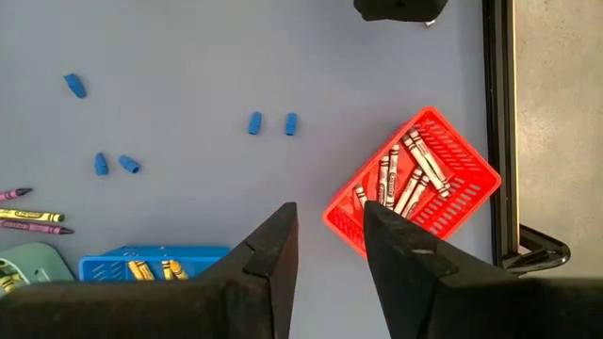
The spot at <235, 88> closer than 0.21 m to the lens? Write 1 for yes and 0 for no.
Answer: 0
So how far away from us is the spot at <552, 134> in this picture?
Answer: I'd estimate 1.246 m.
depth from camera for the spot at <535, 268>
Answer: It's about 0.349 m away.
In the actual world, the spot at <264, 19> is how far from the spot at <430, 153>?
Answer: Looks like 0.231 m.
Could you check if the spot at <405, 39> is closer to the camera than 0.2 m? Write 1 for yes and 0 for no.
Answer: 0
